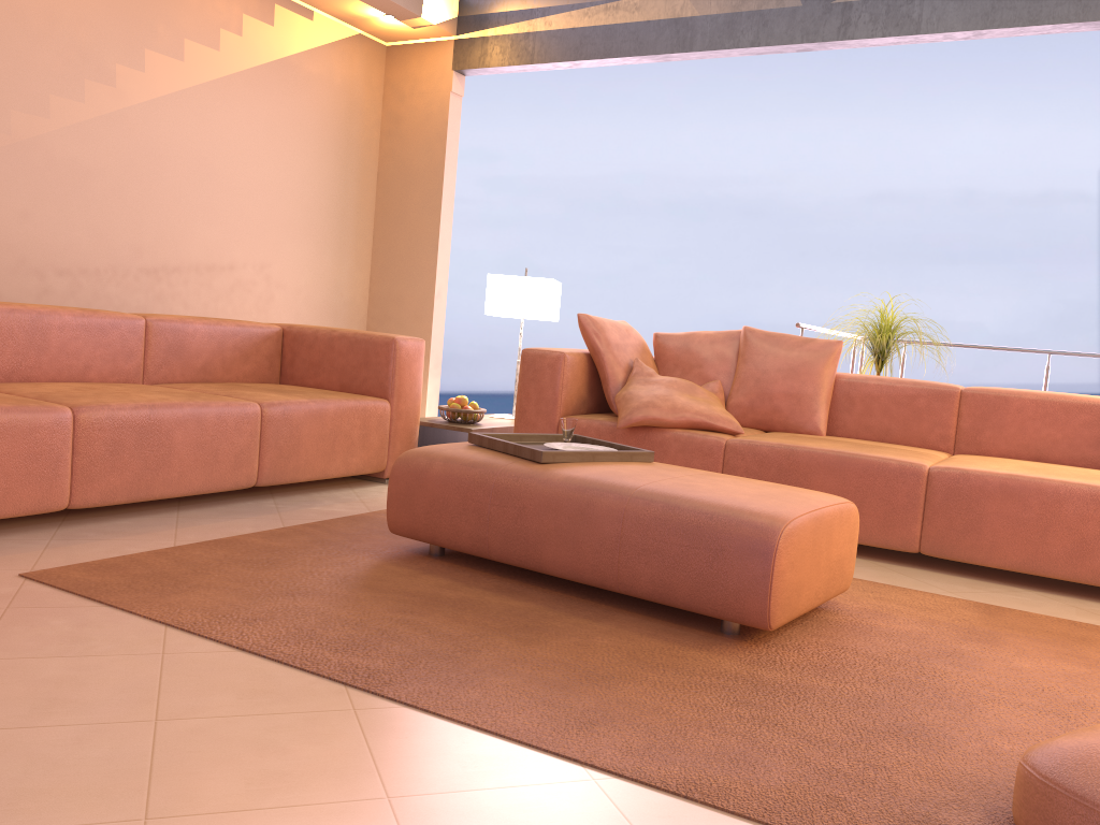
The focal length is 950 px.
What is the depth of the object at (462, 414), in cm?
461.2
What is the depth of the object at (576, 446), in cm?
304.8
